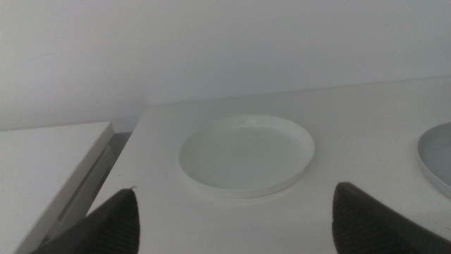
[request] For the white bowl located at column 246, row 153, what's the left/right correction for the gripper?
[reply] Right by 27 millimeters.
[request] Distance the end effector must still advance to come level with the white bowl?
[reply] Around 309 millimeters.
